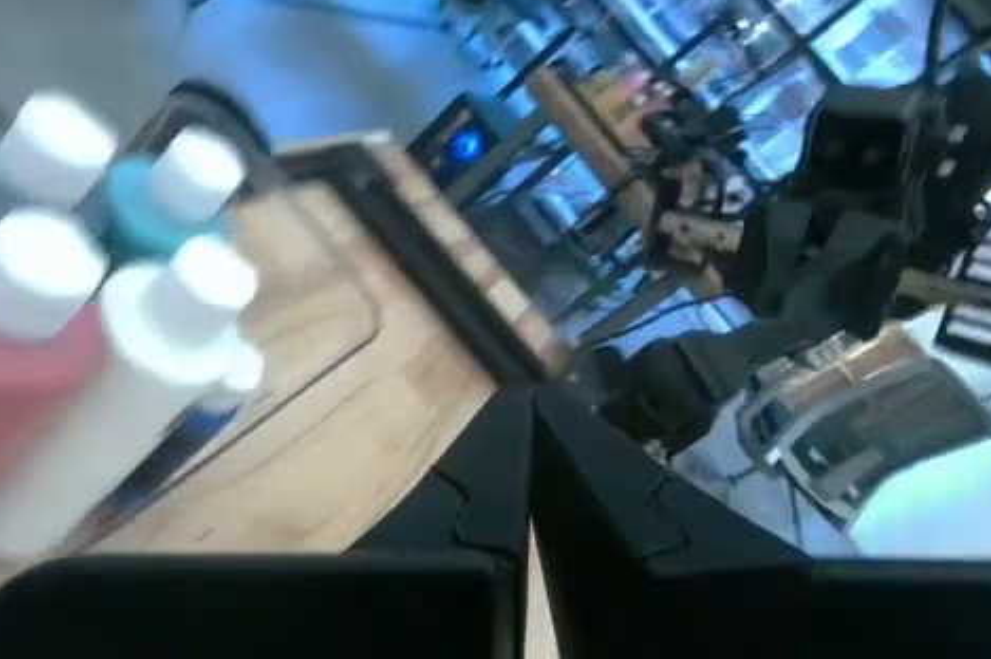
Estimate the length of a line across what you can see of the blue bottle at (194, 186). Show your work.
True size ≈ 4.9 cm
Endpoints: (111, 220), (243, 168)
Size in pixels = sqrt((243 - 111)^2 + (220 - 168)^2) = 142 px
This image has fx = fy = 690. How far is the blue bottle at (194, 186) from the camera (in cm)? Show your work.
Distance from the camera = focal length * true size / size in pixels = 690 * 4.9 / 142 = 23.8 cm
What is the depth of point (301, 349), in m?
0.482
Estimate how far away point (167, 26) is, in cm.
230.9
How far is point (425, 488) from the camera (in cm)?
7.0
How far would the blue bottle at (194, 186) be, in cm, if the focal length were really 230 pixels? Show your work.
Distance from the camera = focal length * true size / size in pixels = 230 * 4.9 / 142 = 7.9 cm
